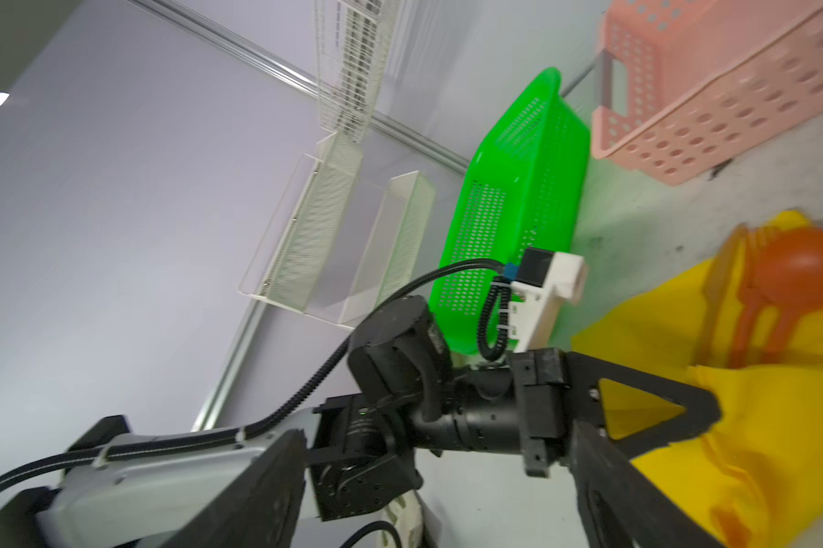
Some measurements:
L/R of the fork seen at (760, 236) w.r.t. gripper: right
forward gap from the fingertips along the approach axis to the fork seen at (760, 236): 12cm
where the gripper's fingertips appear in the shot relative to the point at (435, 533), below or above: above
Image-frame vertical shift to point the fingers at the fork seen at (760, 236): up
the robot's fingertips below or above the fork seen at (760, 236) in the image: below
